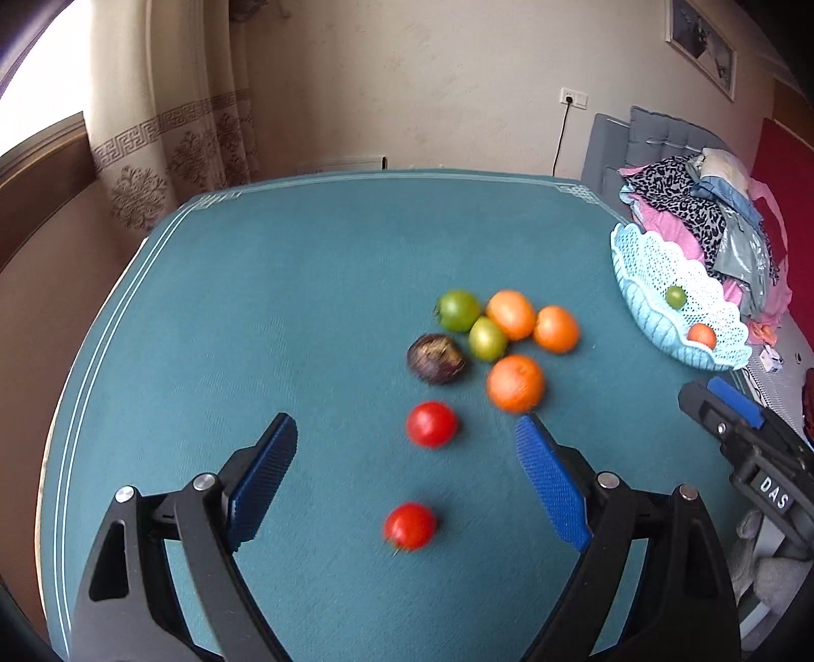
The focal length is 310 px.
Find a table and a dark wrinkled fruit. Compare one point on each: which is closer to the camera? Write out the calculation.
Table: pixel (306, 285), depth ≈ 27.8 cm
Dark wrinkled fruit: pixel (436, 358), depth ≈ 20.8 cm
Depths: 20.8 < 27.8
Closer: dark wrinkled fruit
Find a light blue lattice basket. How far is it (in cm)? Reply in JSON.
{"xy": [641, 265], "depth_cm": 30.7}
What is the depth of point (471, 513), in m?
0.162
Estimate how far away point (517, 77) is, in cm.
103.1
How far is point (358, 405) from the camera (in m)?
0.206
